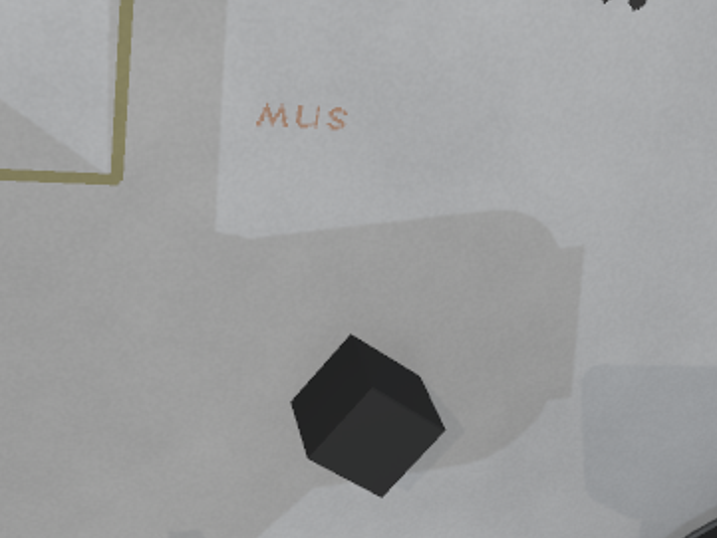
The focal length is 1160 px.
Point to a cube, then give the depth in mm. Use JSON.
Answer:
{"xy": [366, 417], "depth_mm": 183}

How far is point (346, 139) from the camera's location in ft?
0.581

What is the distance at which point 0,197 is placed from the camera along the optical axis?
6.66 inches

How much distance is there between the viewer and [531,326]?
0.664ft

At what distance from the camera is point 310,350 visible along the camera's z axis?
0.194 m

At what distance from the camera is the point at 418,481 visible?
214 millimetres

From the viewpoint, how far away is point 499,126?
0.182m

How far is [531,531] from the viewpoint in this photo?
227 millimetres
